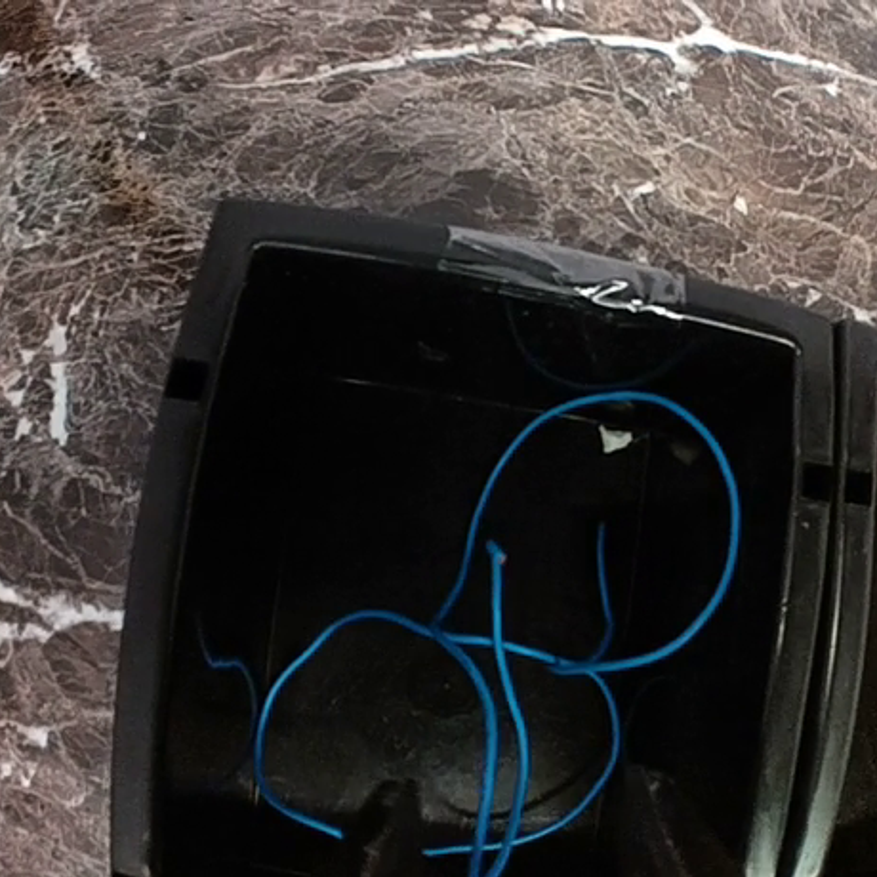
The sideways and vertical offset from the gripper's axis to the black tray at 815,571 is 2 inches right and 1 inch up.
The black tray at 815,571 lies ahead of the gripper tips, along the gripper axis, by 1 inch.
